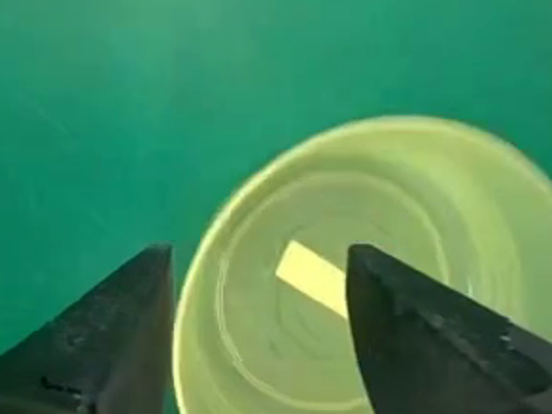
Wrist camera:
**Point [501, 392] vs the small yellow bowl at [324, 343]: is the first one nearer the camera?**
yes

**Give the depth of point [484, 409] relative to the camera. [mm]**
67 millimetres

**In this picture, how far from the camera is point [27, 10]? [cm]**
19.7 centimetres

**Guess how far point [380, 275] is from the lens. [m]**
0.094 metres

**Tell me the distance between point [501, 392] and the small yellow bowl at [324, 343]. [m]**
0.173 metres

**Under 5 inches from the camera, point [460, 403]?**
yes

